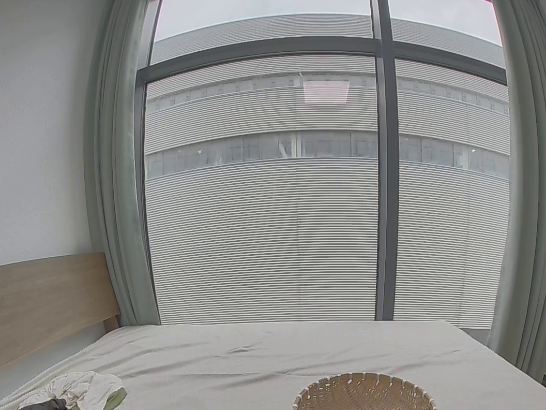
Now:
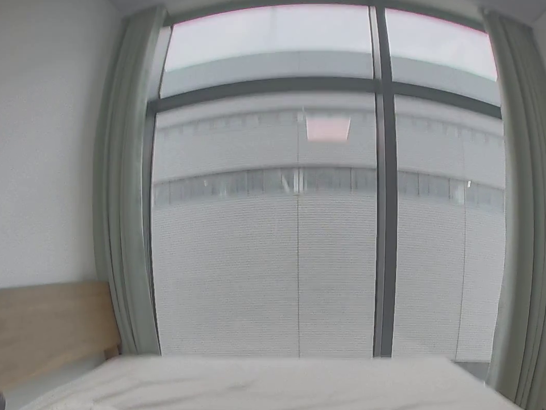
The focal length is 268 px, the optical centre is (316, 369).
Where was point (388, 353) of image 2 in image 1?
[390, 317]
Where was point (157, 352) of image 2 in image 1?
[157, 321]
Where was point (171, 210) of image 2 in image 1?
[166, 180]
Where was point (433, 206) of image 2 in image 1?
[436, 172]
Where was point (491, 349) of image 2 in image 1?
[493, 315]
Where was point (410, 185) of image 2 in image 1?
[412, 149]
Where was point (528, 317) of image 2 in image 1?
[530, 284]
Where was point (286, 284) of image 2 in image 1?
[285, 250]
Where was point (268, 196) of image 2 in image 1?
[266, 161]
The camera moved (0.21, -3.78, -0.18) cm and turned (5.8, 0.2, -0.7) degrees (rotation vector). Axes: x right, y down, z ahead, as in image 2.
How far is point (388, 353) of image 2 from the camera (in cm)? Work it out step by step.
Match in image 1: (390, 317)
Lens distortion: small
With the camera's turn undone = (390, 317) rotated by (-5.8, -0.2, 0.7) degrees = (388, 346)
Disparity in y = 346 - 353 = -7 px, too small to triangulate
Depth ~ 147.6 cm
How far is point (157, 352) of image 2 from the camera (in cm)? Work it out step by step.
Match in image 1: (157, 321)
Lens distortion: too large to triangulate
Depth ~ 150.1 cm
